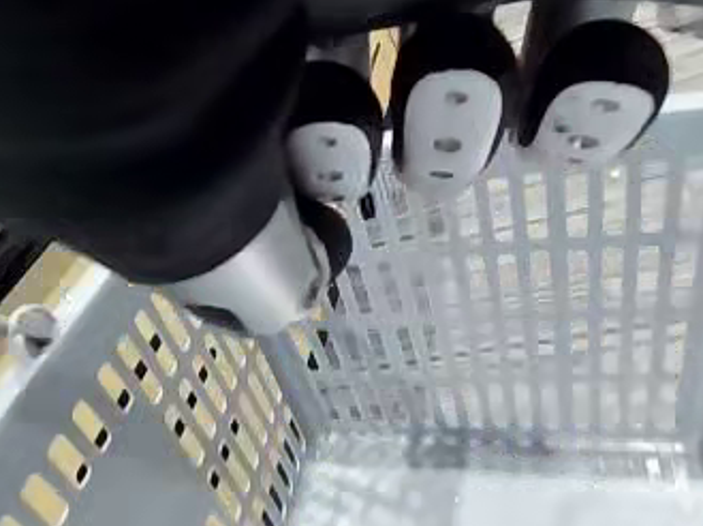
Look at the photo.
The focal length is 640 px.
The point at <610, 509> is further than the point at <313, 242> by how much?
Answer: 0.24 meters
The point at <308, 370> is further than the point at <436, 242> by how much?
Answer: 0.06 meters
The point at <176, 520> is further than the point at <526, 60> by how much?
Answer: 0.18 meters
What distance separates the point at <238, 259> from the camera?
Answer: 0.08 meters
